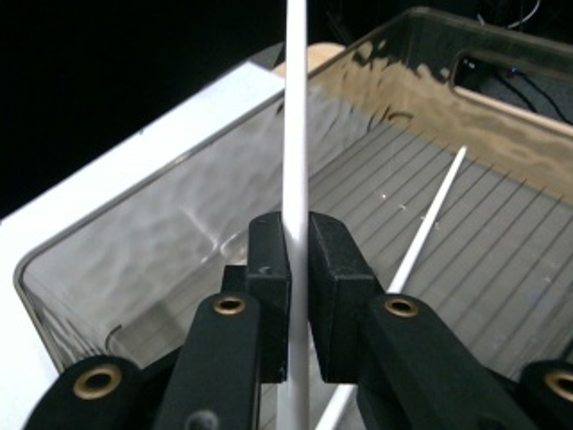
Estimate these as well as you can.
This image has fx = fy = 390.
Please report the distance between the lens and the surface at <24, 163>.
31.0 centimetres.
From the camera, how far is the surface at <394, 103>?
29.1 centimetres.
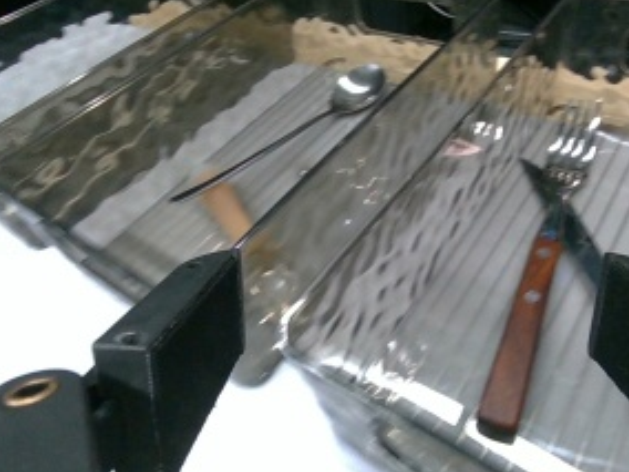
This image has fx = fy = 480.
Please report the distance between the lens and the wooden-handled steel fork at <537, 298>.
20.7 centimetres.
From the camera, how far is the surface at <34, 353>?
26.7 centimetres.
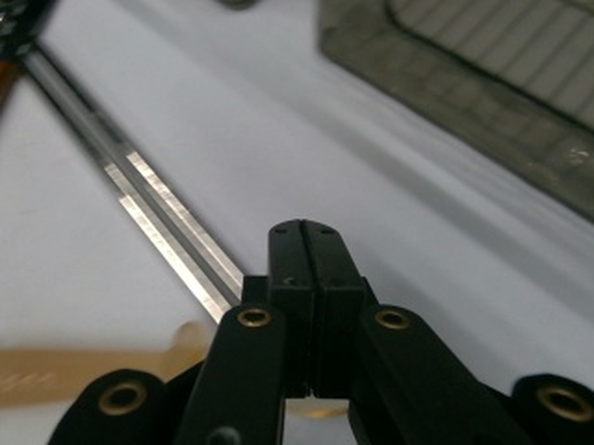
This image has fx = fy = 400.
Please report the distance between the lens and the metal chopsticks at <166, 230>.
14.3 centimetres.
From the camera, how far is the surface at <71, 303>?
13.3 centimetres.
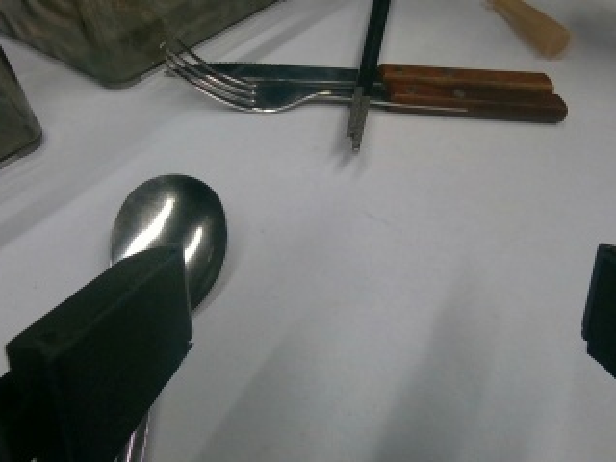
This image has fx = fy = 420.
Please report the distance between the lens and the spoon at <170, 231>.
13.6 centimetres.
From the camera, how far is the surface at <255, 189>?
17.0 centimetres.
